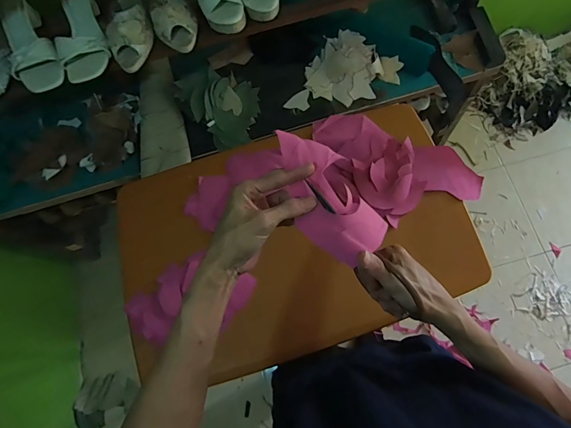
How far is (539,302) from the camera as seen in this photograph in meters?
1.314

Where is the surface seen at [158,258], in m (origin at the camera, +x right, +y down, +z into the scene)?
(-0.257, 0.090, 0.798)

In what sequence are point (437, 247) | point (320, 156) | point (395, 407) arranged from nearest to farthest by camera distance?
point (395, 407), point (320, 156), point (437, 247)

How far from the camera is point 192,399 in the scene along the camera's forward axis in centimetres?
38.2

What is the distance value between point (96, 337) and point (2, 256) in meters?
0.468

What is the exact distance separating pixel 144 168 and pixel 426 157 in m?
0.676

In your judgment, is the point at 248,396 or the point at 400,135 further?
the point at 248,396

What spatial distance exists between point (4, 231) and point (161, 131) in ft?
1.841

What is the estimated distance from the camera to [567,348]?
1261 mm

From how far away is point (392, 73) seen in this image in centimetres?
98.4

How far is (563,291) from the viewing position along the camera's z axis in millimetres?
1311

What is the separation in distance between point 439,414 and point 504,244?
1.298 m

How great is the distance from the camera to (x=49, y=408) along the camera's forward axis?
1.237 m

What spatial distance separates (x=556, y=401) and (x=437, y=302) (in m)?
0.152

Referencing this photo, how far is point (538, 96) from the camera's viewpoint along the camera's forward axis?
1.445 meters

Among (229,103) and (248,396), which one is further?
(248,396)

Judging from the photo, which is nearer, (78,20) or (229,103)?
(78,20)

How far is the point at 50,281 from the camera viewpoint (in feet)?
4.346

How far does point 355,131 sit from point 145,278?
0.546 m

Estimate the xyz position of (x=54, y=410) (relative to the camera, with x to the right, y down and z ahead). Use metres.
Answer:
(-0.708, 0.605, 1.256)

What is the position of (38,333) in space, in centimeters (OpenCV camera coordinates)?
(-76.1, 37.1, 125.8)

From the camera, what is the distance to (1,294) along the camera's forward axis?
1.152 m

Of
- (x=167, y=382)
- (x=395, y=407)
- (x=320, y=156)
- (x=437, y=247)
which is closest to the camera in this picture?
(x=395, y=407)
